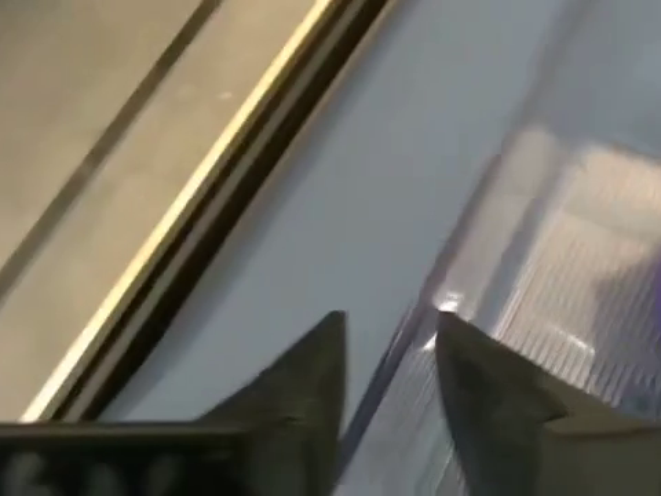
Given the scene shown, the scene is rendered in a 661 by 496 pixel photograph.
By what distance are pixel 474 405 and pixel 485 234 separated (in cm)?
13.5

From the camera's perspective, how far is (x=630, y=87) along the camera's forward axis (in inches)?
8.11

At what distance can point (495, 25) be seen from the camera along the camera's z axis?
235 mm

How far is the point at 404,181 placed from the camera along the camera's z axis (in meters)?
0.219

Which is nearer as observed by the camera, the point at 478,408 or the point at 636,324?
the point at 478,408

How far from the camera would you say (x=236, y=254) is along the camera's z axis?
0.230 metres

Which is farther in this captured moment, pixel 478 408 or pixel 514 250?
pixel 514 250

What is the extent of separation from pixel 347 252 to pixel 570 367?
10.8cm

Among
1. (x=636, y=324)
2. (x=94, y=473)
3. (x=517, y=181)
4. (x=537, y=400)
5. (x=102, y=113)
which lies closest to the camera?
(x=94, y=473)

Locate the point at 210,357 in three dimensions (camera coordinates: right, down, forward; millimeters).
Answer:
(-58, 53, 217)

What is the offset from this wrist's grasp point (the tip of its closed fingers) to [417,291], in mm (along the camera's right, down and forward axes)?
(24, -1, 91)

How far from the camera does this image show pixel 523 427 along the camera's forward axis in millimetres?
60

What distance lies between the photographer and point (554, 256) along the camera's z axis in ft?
0.621

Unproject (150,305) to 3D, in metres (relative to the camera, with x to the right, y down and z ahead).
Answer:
(-0.089, 0.028, 0.226)

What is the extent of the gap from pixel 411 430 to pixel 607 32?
0.710 ft

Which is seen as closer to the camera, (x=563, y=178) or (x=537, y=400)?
(x=537, y=400)

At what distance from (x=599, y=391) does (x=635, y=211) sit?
79mm

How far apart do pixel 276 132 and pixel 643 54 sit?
7.35 inches

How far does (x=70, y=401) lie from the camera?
0.728 feet

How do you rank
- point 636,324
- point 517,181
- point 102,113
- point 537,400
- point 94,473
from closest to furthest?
1. point 94,473
2. point 537,400
3. point 636,324
4. point 517,181
5. point 102,113

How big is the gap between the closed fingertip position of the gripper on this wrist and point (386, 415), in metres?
0.093

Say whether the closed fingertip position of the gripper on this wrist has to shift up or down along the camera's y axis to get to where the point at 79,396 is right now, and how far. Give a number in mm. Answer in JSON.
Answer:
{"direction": "down", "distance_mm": 52}

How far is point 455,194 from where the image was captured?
0.688ft

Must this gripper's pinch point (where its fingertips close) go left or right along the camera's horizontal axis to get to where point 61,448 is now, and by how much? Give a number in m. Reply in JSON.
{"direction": "left", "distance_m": 0.036}

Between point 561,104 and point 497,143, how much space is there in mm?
37

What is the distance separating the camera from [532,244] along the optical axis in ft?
0.634

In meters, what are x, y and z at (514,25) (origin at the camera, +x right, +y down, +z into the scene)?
(0.098, -0.118, 0.232)
